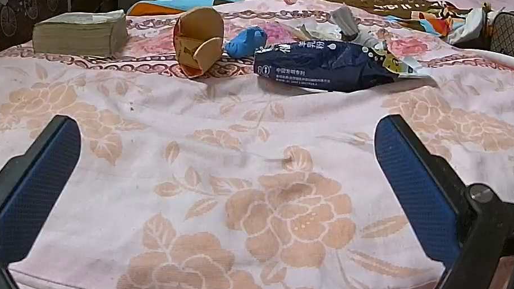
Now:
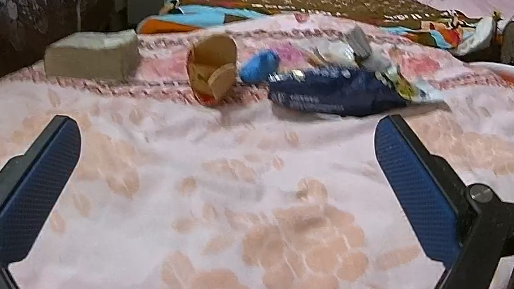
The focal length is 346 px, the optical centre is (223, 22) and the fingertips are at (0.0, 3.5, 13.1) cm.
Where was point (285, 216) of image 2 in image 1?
[270, 183]
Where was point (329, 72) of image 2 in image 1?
[315, 45]
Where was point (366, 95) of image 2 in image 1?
[352, 70]
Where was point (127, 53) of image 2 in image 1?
[115, 30]
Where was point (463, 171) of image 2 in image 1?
[453, 148]
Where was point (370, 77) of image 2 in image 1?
[356, 50]
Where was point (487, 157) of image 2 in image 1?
[476, 133]
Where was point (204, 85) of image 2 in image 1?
[190, 58]
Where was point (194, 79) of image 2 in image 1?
[181, 53]
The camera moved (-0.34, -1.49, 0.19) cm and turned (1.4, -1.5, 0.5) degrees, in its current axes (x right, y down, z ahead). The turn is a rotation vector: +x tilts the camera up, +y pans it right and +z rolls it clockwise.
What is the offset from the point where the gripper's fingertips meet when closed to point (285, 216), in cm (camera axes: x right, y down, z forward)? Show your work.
Same point in image 1: (270, 183)
Lens distortion: too large to triangulate
Depth ≈ 15.5 cm
Right of the camera ≈ 3.2 cm
Down from the camera ≈ 9.9 cm
From the fingertips = (right, down, depth) - fingertips = (3.2, 9.9, 15.5) - (0.0, 3.5, 13.1) = (3.2, 6.4, 2.4) cm
Between the fingers? no
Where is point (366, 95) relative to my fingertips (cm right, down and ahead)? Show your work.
Same point in image 1: (352, 70)
Lens distortion: too large to triangulate
Depth ≈ 25.2 cm
Right of the camera ≈ 11.2 cm
Down from the camera ≈ 5.8 cm
From the fingertips = (right, down, depth) - fingertips = (11.2, 5.8, 25.2) - (0.0, 3.5, 13.1) = (11.2, 2.3, 12.1) cm
Between the fingers? no
